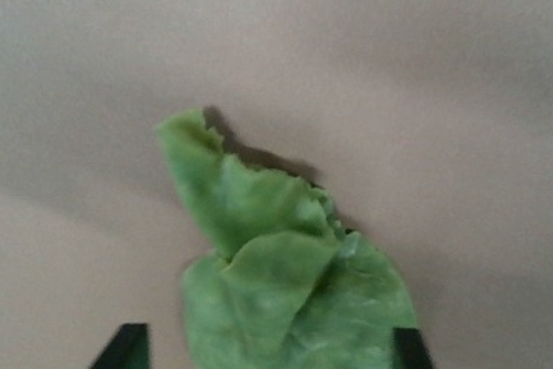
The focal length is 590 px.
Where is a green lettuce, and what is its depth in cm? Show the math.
Pixel: (293, 304)
Endpoints: (185, 292), (391, 264)
Span in pixels = √((391 - 185)² + (292 - 264)²) = 208 px
Real span ≈ 7.7 cm
Depth = focal length · real span / span in pixels = 590 · 7.7 / 208 = 21.8 cm
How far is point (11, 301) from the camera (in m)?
0.24
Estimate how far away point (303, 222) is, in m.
0.20
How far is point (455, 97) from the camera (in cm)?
18.8
